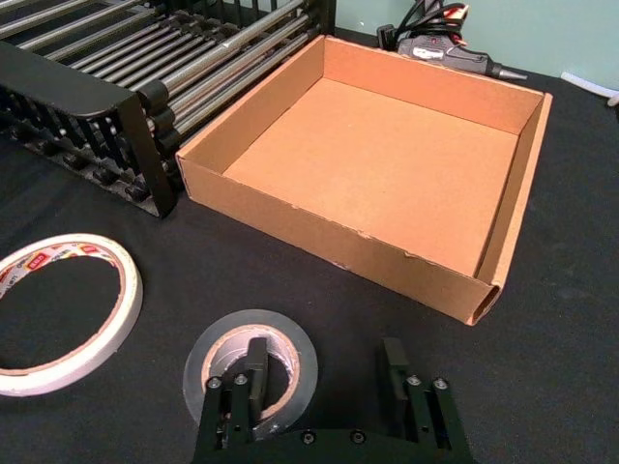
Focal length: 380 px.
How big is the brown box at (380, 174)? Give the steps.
Real size ≈ 20.2 cm
Edges: (205, 128), (523, 213)
Apparent size = √((523 - 205)² + (213 - 128)²) = 329 px
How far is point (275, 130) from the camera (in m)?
0.317
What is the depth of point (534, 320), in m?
0.212
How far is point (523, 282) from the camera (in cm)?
22.8
